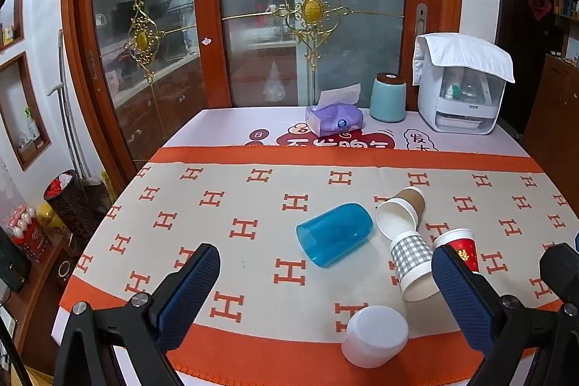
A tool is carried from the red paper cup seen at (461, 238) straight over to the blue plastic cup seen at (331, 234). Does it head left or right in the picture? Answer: left
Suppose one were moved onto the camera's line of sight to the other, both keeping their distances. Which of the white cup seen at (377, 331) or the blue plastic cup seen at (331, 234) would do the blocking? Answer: the white cup
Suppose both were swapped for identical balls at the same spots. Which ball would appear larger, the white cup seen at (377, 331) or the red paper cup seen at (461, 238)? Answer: the white cup
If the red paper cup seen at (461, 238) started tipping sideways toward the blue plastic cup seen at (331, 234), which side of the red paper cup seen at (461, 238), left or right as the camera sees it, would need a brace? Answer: left
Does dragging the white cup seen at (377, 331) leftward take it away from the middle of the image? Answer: no
